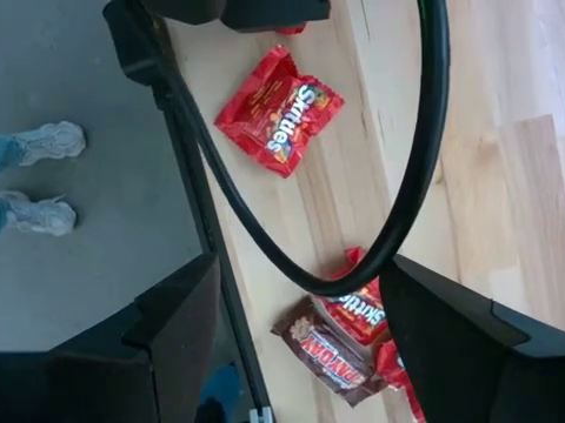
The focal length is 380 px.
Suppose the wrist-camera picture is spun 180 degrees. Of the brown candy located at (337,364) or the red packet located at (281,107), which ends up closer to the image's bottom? the red packet
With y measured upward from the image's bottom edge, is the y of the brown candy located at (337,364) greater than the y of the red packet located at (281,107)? no
